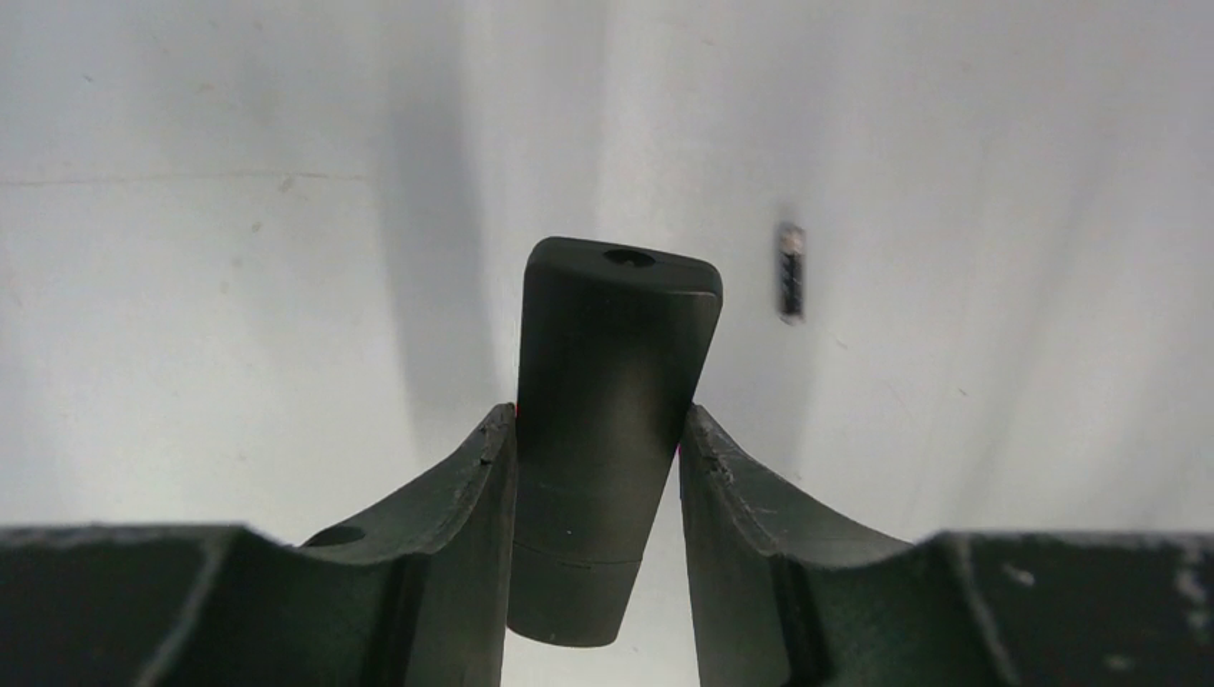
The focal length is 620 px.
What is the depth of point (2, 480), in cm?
23.5
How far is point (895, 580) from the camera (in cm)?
4.2
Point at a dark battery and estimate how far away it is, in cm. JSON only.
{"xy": [790, 236], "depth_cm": 26.0}
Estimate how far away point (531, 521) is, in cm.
15.8
